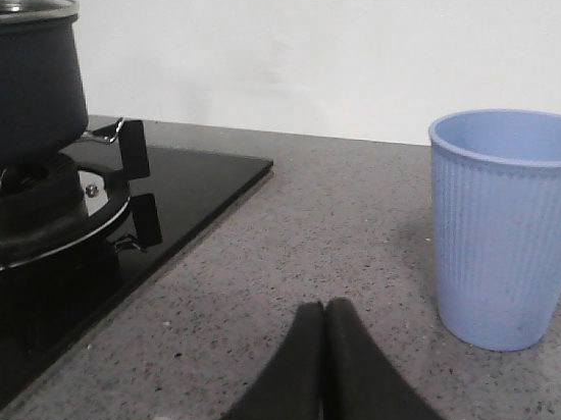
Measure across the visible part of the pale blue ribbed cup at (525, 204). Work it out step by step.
Physical size: about 12.0 cm
Endpoints: (522, 110), (531, 343)
Apparent size = sqrt((531 - 522)^2 + (343 - 110)^2) = 233 px
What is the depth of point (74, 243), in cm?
34.3
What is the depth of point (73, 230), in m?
0.352
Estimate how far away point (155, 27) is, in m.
0.569
